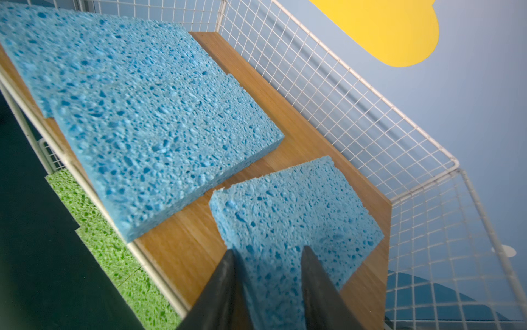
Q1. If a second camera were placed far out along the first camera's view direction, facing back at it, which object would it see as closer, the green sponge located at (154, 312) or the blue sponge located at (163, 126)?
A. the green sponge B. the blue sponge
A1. A

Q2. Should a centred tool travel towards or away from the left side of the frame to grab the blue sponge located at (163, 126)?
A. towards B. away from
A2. A

